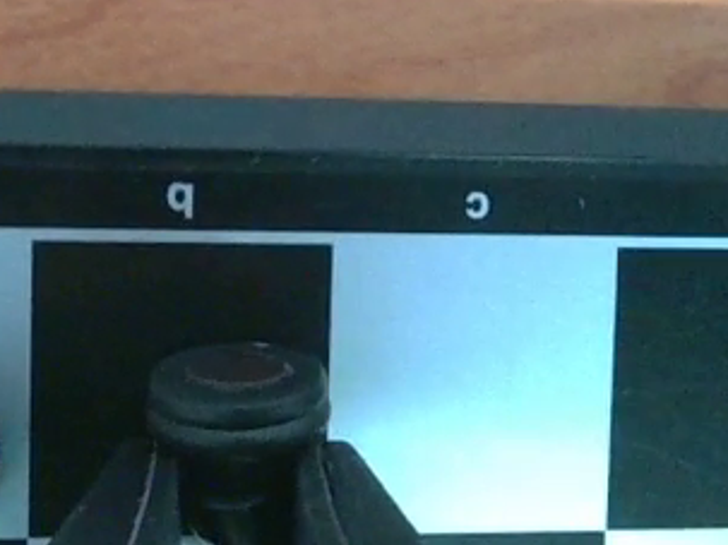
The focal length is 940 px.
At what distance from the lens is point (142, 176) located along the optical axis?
9.5 cm

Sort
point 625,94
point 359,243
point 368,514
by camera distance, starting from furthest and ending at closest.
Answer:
point 625,94 → point 359,243 → point 368,514

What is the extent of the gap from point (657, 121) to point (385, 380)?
1.62 inches

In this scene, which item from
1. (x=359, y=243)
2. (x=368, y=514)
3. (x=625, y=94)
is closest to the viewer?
(x=368, y=514)

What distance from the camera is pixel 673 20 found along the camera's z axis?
0.404ft

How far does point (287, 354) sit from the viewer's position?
0.319 feet

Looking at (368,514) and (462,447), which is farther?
(462,447)

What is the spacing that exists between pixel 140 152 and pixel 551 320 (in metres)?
0.05

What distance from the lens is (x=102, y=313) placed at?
96 mm

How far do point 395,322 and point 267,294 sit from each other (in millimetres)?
14

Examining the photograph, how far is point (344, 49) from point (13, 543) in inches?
2.66

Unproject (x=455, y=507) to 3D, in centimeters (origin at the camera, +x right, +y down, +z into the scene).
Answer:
(0.9, 2.5, 10.8)

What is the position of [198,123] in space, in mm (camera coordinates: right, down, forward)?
(-17, -15, 96)

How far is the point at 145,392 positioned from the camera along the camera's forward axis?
0.10 meters

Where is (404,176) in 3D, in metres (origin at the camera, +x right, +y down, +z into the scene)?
(0.004, -0.010, 0.101)

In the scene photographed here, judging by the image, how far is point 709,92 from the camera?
12.5cm

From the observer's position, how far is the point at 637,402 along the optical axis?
0.11 metres

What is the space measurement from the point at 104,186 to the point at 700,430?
0.233 feet

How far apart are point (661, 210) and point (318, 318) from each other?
0.130 feet

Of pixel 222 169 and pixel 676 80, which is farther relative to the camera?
pixel 676 80

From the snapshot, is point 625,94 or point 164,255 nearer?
point 164,255

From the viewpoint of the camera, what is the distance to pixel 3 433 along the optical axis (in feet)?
0.32

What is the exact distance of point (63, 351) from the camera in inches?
3.78
